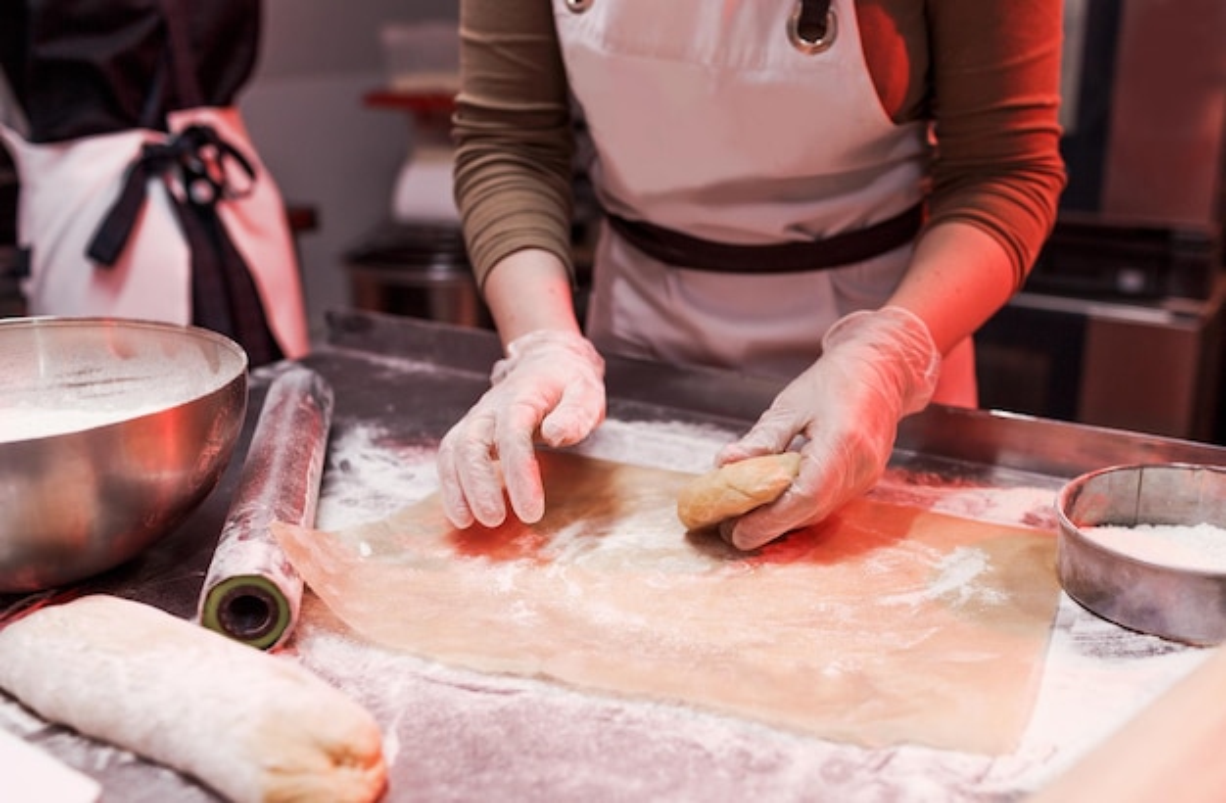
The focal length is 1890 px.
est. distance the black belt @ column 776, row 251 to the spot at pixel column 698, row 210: 0.08 m
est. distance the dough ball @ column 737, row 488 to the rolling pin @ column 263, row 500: 0.32 m
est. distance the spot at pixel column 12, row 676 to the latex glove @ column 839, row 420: 0.57 m
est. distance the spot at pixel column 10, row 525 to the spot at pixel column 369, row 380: 0.53 m
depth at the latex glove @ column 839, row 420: 1.33 m
